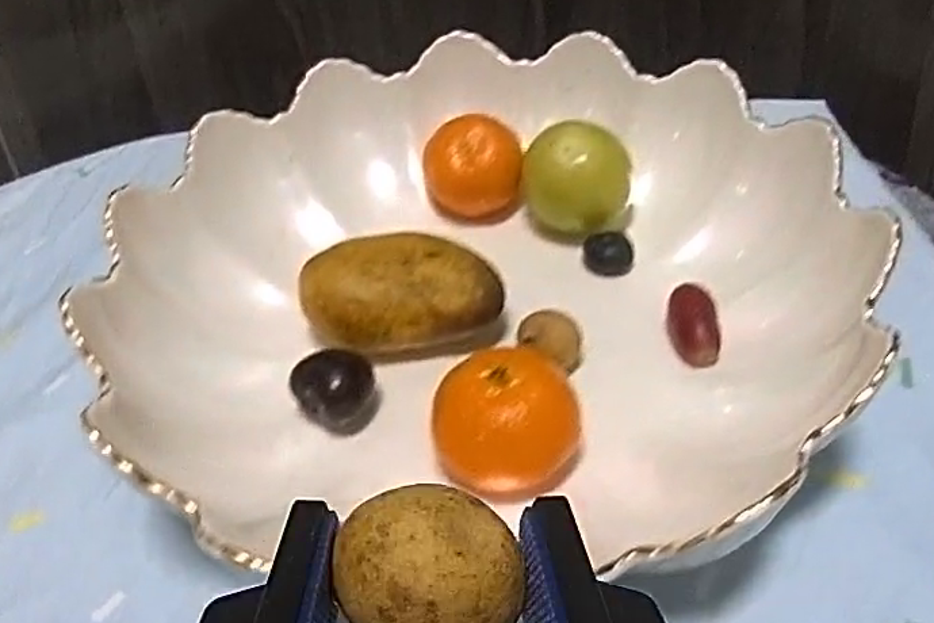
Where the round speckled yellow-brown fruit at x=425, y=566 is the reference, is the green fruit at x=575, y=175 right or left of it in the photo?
right

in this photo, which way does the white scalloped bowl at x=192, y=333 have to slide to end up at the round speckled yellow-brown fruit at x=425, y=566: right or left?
right

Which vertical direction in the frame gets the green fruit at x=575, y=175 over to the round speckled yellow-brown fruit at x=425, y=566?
down

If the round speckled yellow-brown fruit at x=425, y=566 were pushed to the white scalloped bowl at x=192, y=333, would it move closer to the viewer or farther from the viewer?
farther

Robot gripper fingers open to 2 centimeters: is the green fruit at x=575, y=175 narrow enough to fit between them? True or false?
false

